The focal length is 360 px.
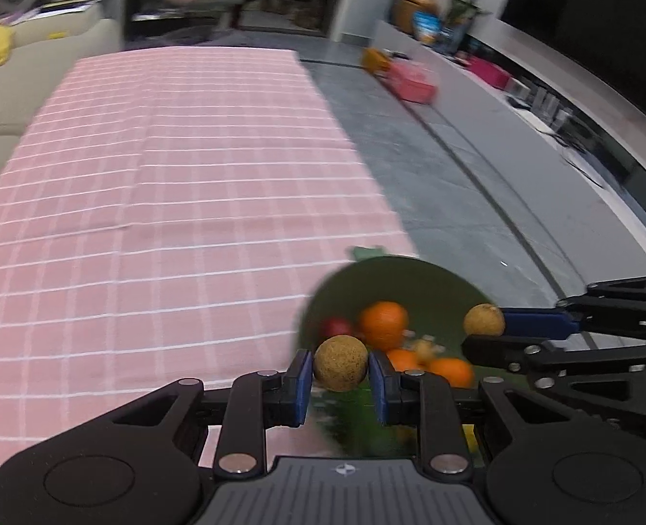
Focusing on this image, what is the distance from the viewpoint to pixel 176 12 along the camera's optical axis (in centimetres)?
192.4

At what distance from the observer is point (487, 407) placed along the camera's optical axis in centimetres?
8.2

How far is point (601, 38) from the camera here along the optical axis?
987 mm

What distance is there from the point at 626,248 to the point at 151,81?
5.147 ft

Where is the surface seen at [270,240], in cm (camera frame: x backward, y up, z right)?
(-40.1, 2.4, -5.9)

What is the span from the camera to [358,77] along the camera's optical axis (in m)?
2.04

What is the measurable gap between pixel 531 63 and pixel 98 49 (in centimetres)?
201.4

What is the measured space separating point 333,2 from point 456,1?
3.980ft

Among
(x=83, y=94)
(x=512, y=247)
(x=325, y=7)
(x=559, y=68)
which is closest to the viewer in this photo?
(x=83, y=94)

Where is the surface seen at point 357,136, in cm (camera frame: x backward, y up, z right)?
(-148.7, 54.4, 14.2)

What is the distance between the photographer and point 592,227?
3.716 ft

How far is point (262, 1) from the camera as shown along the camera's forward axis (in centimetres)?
305.1

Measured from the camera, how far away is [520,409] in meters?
0.08

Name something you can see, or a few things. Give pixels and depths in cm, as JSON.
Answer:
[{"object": "red fruit", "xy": [337, 325], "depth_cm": 29.8}, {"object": "small round brown fruit", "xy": [340, 362], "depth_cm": 14.4}, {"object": "dark green bowl", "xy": [419, 278], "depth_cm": 32.1}]

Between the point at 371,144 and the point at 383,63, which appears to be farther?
the point at 383,63

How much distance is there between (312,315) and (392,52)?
95.51 inches

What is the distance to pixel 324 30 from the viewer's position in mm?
2694

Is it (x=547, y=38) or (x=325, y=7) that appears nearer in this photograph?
(x=547, y=38)
